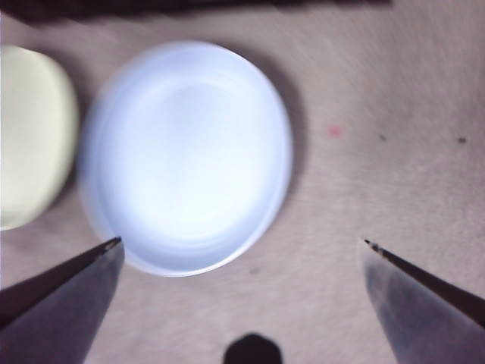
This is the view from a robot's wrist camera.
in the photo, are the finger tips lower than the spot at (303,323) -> No.
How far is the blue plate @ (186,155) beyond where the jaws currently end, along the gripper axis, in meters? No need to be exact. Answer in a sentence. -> Along the tool axis, the blue plate @ (186,155) sits beyond the tool tip by 0.20 m.
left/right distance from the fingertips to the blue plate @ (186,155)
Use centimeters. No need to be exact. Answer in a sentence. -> The side-to-side move that centers the gripper on the blue plate @ (186,155) is 6 cm to the left.
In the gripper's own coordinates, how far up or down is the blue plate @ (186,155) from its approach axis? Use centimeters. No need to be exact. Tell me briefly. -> Move 2 cm down.
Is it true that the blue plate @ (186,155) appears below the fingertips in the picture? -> No.
